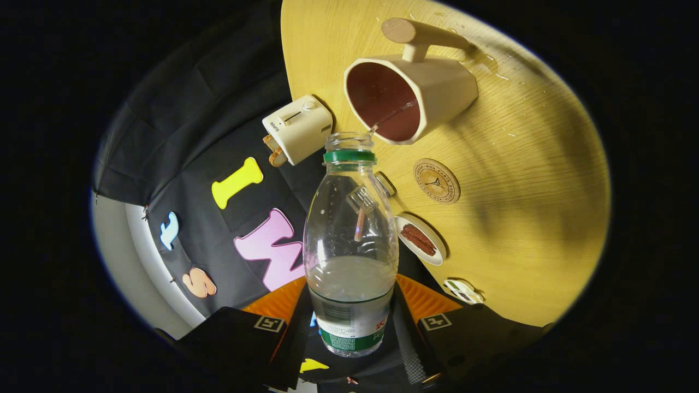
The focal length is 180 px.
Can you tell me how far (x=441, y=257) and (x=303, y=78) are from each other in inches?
26.57

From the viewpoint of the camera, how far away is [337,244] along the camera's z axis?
0.300 feet

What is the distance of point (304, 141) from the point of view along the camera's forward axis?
0.415 m

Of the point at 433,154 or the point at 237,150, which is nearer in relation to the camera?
the point at 433,154

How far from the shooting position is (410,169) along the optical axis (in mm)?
338

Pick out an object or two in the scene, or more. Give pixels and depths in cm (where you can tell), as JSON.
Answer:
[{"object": "small plate", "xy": [420, 240], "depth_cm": 46.9}, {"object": "small toaster", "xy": [296, 130], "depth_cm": 37.3}, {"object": "round coaster", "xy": [436, 181], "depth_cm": 29.0}, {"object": "clear bottle", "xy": [350, 245]}]

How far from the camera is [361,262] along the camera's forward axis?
9.2cm

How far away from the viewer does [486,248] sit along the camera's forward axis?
0.272 m

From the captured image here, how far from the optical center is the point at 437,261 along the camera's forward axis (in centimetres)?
44.3

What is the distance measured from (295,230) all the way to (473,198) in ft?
1.990

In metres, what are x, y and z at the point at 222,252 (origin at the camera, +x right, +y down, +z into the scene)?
(-0.610, 0.261, 0.629)

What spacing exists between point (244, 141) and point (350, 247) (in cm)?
93.2

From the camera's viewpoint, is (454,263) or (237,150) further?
(237,150)

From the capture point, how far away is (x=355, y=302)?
0.089 metres

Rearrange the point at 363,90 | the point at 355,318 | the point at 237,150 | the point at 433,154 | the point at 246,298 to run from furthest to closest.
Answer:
the point at 237,150, the point at 246,298, the point at 433,154, the point at 363,90, the point at 355,318

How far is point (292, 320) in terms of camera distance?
0.240ft

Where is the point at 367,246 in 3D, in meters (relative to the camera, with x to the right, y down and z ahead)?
(0.007, 0.026, 0.093)

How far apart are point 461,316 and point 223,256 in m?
0.897
